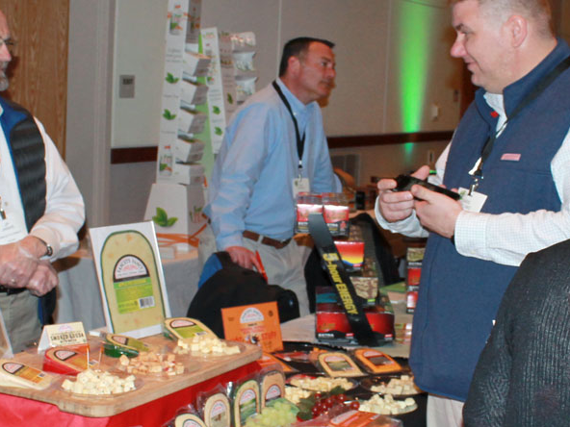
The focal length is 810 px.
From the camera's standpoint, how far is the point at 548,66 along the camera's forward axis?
6.49 ft

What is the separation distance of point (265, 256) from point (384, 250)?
101 centimetres

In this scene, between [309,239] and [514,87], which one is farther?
[309,239]

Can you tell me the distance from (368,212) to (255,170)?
138cm

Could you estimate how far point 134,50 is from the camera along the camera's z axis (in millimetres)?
4766

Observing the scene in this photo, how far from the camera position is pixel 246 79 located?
524 centimetres

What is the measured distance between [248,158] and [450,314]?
6.76ft

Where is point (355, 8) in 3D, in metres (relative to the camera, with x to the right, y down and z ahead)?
(0.59, -1.72, 6.76)

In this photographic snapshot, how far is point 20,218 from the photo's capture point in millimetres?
2650

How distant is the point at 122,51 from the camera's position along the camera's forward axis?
4700 millimetres

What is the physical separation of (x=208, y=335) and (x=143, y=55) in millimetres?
3071

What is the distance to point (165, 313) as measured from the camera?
2218mm

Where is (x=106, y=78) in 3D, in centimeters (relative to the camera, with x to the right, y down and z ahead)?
(-100, -76, 466)

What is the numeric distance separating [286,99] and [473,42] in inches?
82.8

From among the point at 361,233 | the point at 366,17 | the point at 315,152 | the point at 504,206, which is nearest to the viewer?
the point at 504,206

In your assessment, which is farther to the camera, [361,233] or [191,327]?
[361,233]

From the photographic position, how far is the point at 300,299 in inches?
159

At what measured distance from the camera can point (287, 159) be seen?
4024mm

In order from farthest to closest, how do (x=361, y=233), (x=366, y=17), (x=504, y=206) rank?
(x=366, y=17) → (x=361, y=233) → (x=504, y=206)

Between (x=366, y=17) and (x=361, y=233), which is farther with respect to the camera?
(x=366, y=17)

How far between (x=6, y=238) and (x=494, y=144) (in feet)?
5.04

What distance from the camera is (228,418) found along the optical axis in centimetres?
193

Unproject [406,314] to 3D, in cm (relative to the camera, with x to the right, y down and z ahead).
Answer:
(49, 41, 323)
